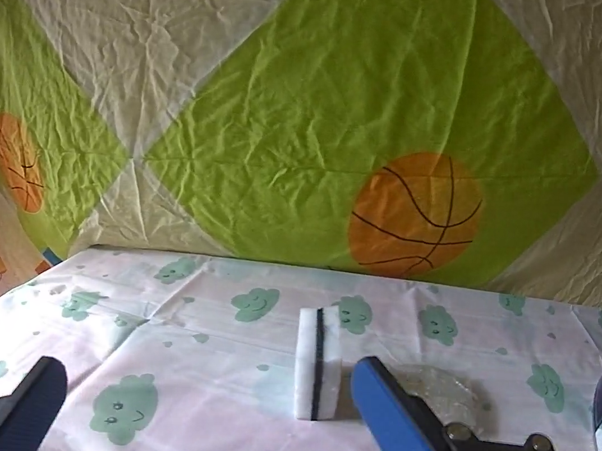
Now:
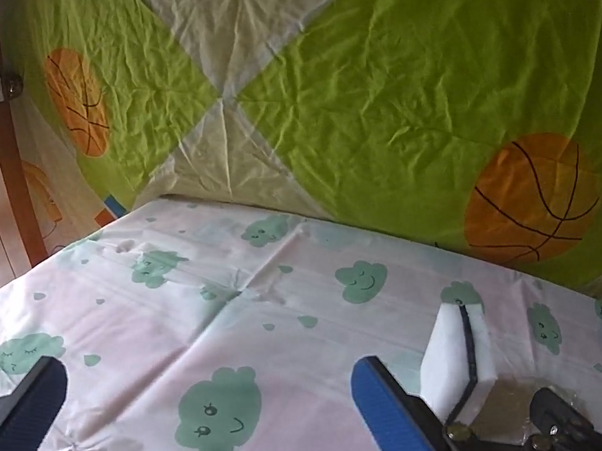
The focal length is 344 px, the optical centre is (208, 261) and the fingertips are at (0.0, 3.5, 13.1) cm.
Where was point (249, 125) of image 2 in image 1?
[156, 180]
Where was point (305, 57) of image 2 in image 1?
[197, 119]
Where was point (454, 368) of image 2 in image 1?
[301, 355]
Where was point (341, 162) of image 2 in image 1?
[233, 205]
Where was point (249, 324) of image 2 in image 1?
[152, 342]
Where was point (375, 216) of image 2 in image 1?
[269, 249]
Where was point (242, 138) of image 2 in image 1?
[150, 192]
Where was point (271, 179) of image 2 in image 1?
[178, 225]
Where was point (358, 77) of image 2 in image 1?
[240, 132]
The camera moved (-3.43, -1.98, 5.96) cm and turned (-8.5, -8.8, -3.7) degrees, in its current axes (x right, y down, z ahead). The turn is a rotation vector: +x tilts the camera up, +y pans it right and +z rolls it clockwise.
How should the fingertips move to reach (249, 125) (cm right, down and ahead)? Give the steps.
Match in image 1: (156, 180)
Lens distortion: too large to triangulate
Depth ≈ 32.0 cm
Right of the camera ≈ 4.1 cm
Down from the camera ≈ -13.5 cm
Offset = (right, down, depth) - fingertips = (4.1, -13.5, 32.0) - (0.0, 3.5, 13.1) = (4.1, -17.0, 18.9) cm
If I closed now, would that point be between the fingertips? no
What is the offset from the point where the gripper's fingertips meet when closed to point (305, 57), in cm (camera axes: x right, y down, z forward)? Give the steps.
Match in image 1: (197, 119)
Lens distortion: too large to triangulate
Depth ≈ 25.1 cm
Right of the camera ≈ 8.4 cm
Down from the camera ≈ -17.7 cm
Offset = (right, down, depth) - fingertips = (8.4, -17.7, 25.1) - (0.0, 3.5, 13.1) = (8.4, -21.2, 12.0) cm
If I closed now, would that point be between the fingertips? no
